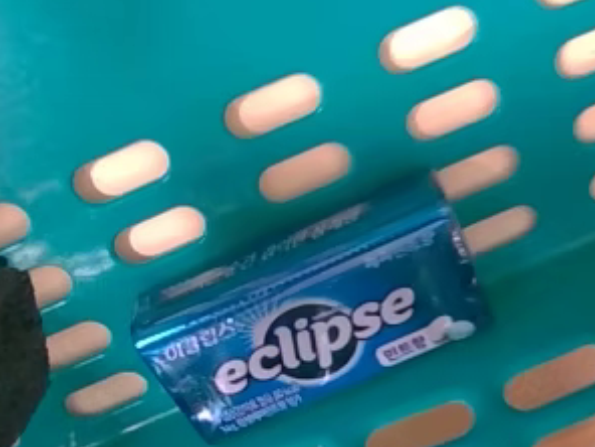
(1) What distance separates the spot at [131, 101] from the camera in centimeters? Return JSON.
Solution: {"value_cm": 17.4}
(2) I'd like the distance from the camera to the spot at [230, 389]. In centimeters, please. Return JSON.
Solution: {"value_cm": 18.6}
(3) Taking 10 centimetres as the threshold, is the spot at [270, 327] beyond it from the camera? Return JSON.
Solution: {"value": true}
(4) what is distance of the spot at [282, 172] to the camera
In centimeters, please. Return JSON.
Solution: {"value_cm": 18.5}
(5) Need depth of the spot at [459, 139] from the camera. In centimeters, please. Return JSON.
Solution: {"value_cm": 18.5}
(6) camera to the spot at [519, 284] distance pls
In centimeters, please. Return JSON.
Solution: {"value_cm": 19.7}
(7) Please report the distance between the lens and the spot at [157, 303]. In centimeters, please. Return JSON.
Solution: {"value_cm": 18.7}
